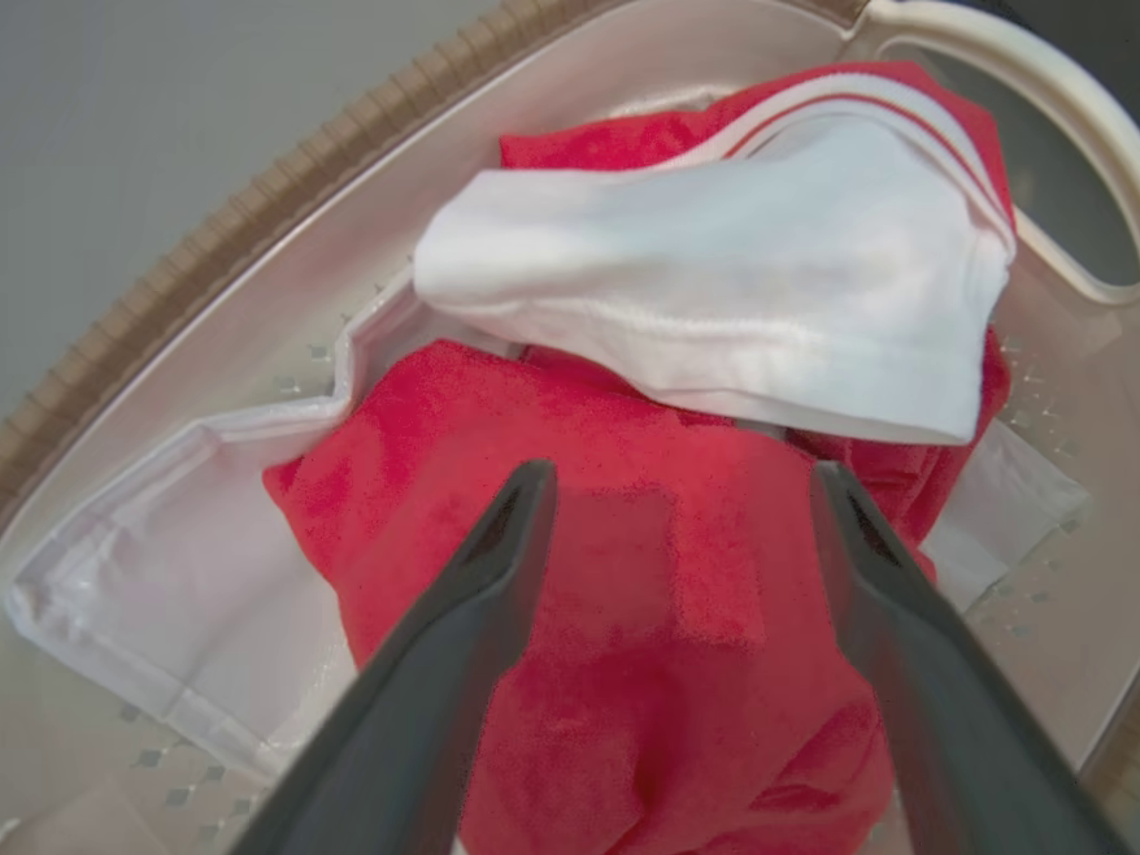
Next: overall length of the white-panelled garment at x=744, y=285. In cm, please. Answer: approximately 12.5 cm
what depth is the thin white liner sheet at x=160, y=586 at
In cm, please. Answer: approximately 15.7 cm
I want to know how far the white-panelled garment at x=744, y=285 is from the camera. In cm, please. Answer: approximately 13.8 cm
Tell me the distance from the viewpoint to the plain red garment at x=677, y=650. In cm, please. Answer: approximately 13.7 cm
